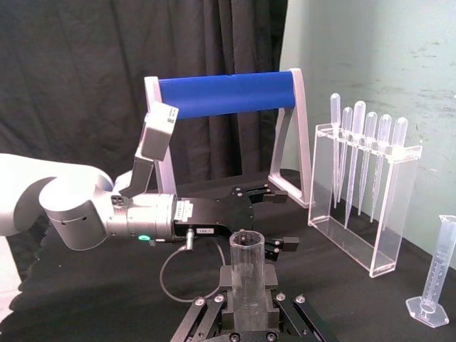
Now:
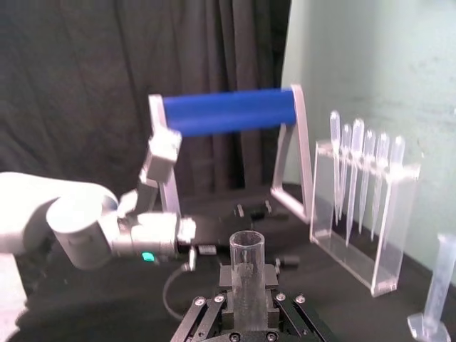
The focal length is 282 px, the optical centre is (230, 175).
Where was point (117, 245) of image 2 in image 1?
[111, 226]
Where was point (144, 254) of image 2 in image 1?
[140, 236]
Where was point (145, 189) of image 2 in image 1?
[141, 167]
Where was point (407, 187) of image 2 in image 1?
[409, 168]
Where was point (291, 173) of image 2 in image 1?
[288, 160]
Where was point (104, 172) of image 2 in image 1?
[99, 160]
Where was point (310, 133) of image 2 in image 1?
[309, 118]
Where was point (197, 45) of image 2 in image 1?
[193, 29]
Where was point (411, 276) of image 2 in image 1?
[409, 259]
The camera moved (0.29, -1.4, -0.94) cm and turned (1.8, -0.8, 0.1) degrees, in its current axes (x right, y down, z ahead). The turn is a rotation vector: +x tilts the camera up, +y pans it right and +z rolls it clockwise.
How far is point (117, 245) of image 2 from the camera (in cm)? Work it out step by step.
In image 1: (111, 226)
Lens distortion: small
Corrected for the turn = (111, 226) rotated by (-1.8, 0.8, -0.1) degrees = (115, 235)
Parallax in y = 235 - 245 = -10 px
Pixels from centre = 235 - 175 = 60 px
Depth = (focal length × move down - pixels from centre × move ahead) / parallax = (282 × (-1.4) - 60 × (-0.94)) / (-10) = (-394.8 - (-56.4)) / (-10) = -338.4 / (-10) = 33.8 cm
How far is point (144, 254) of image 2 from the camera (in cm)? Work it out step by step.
In image 1: (140, 236)
Lens distortion: small
Corrected for the turn = (140, 236) rotated by (-1.8, 0.8, -0.1) degrees = (144, 245)
Parallax in y = 245 - 254 = -9 px, too small to triangulate
Estimated depth ≈ 33.9 cm
